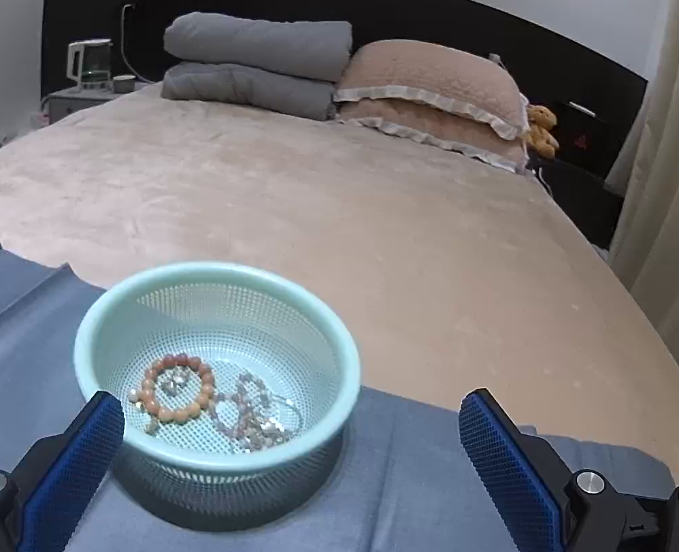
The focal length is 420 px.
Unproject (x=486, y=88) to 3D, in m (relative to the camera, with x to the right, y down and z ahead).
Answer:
(0.508, -0.620, 1.246)

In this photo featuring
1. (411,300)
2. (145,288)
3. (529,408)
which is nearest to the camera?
(145,288)

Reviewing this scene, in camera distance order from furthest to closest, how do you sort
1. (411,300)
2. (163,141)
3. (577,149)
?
(577,149), (163,141), (411,300)

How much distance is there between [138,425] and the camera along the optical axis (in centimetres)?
28.4

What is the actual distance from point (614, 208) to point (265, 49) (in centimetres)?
146.7

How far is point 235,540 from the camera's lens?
0.24 metres

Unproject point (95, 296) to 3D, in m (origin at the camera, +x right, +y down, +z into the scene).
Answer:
(-0.256, 0.022, 0.389)

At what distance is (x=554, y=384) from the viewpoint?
44.2 cm

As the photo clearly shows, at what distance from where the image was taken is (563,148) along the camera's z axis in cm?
158.9

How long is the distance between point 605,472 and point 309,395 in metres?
0.32

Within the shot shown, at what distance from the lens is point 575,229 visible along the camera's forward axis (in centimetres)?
99.4

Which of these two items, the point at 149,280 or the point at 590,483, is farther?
the point at 149,280

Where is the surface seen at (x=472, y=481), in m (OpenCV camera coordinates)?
(0.117, 0.172, 0.313)

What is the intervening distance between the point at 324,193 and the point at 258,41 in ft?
2.56

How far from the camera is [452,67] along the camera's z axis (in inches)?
49.64

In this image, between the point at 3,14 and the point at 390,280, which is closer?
the point at 390,280

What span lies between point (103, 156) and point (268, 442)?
700 millimetres

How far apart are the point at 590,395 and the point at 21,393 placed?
608 mm

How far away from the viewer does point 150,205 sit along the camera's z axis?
58.6cm

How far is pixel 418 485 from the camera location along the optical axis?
1.002 feet

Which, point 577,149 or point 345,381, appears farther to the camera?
point 577,149

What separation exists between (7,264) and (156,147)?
50.5cm

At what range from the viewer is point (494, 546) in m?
0.26
